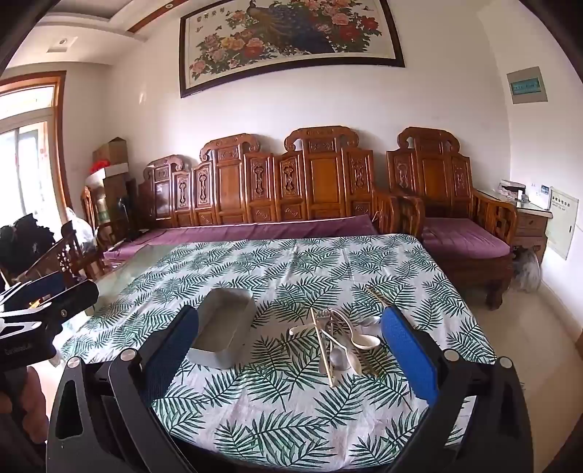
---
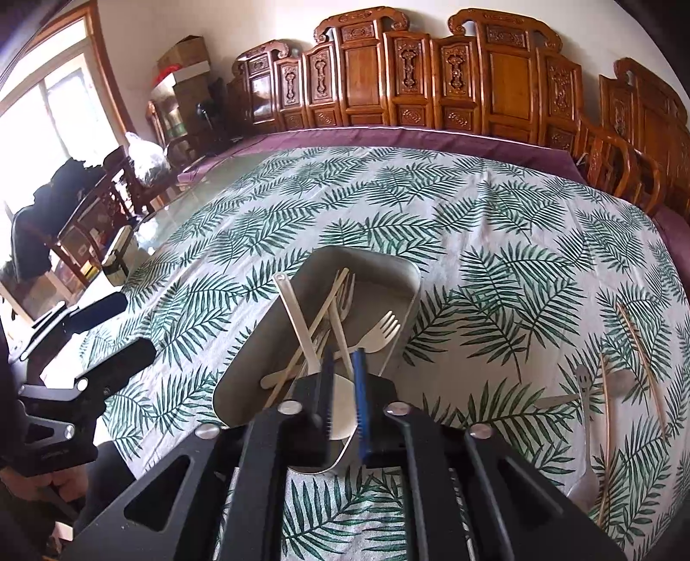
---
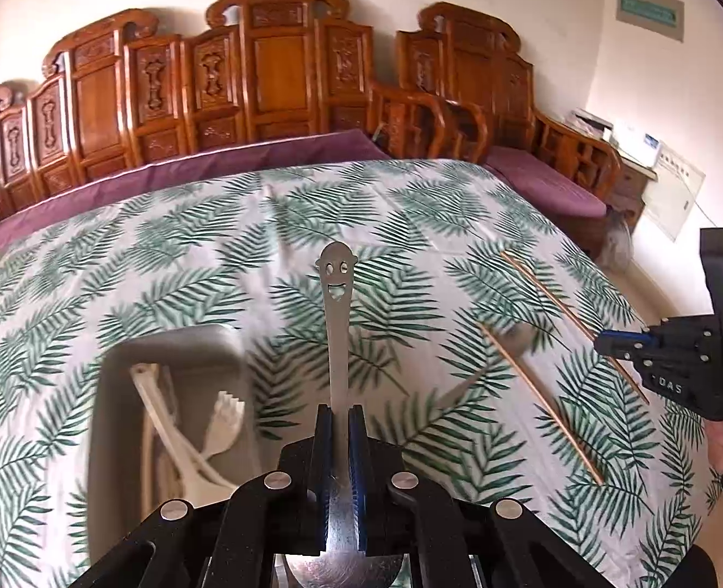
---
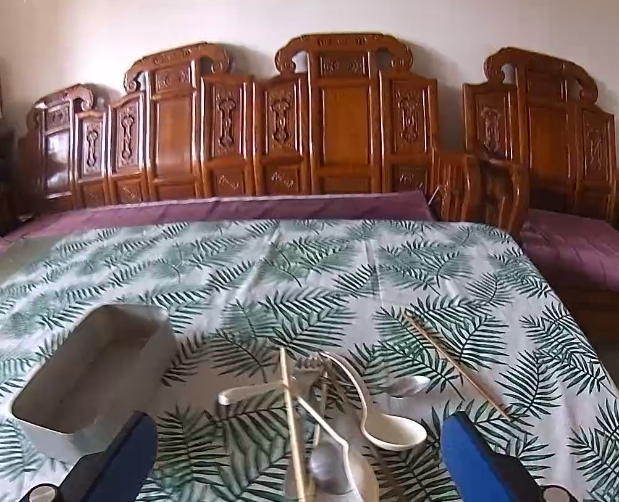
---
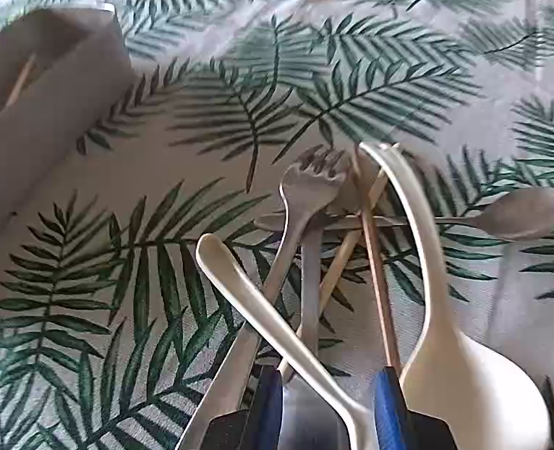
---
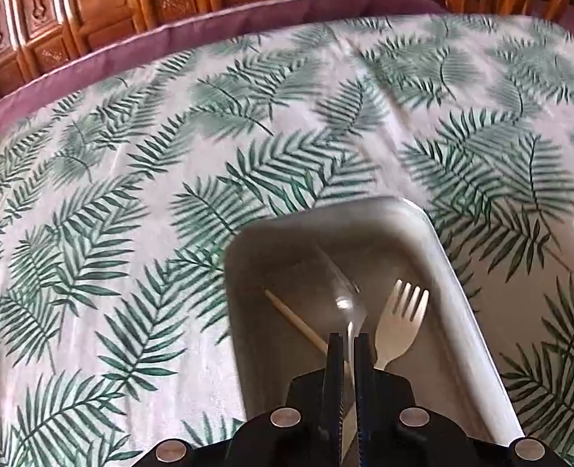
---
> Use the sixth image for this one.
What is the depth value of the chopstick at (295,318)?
roughly 227 millimetres
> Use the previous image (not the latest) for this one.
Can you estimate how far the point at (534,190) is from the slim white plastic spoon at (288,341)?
roughly 155 millimetres
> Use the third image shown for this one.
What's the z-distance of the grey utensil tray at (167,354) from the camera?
roughly 236 millimetres
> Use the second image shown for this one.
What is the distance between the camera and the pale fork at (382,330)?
roughly 255 millimetres
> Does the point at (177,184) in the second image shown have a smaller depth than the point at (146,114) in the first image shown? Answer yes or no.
yes
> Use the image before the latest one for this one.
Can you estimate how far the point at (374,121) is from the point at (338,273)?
roughly 105 millimetres
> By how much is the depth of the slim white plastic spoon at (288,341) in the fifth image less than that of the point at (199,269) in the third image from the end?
493 millimetres
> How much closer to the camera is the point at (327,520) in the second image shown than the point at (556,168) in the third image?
1079 millimetres
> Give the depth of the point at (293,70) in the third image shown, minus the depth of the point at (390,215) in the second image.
617 millimetres
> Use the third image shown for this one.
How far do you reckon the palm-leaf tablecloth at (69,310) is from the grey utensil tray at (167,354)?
roughly 224 millimetres
